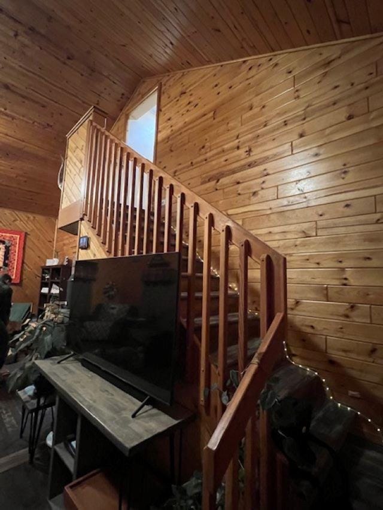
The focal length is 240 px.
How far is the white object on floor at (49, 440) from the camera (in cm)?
197.5
